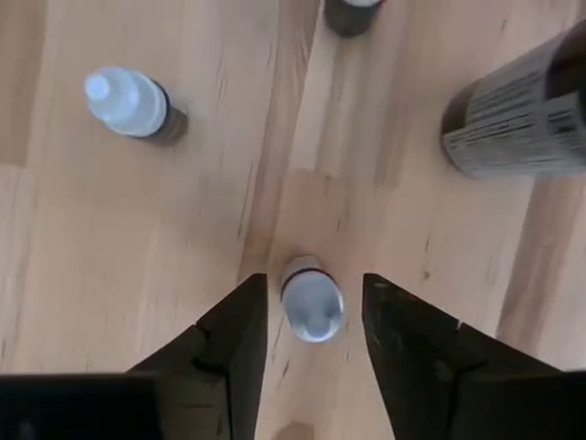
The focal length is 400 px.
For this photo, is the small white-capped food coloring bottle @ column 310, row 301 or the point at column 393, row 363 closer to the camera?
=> the point at column 393, row 363
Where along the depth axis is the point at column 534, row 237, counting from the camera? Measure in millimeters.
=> 145 mm
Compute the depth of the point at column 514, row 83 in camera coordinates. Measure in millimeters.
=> 96 mm
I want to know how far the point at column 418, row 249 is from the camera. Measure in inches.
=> 5.7 in
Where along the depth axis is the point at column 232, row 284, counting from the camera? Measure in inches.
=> 5.7 in
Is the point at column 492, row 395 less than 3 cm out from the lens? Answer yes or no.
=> no
